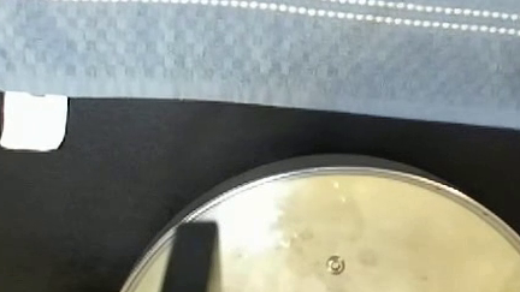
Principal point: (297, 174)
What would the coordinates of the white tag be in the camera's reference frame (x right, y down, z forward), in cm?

[-15.7, -3.2, 52.4]

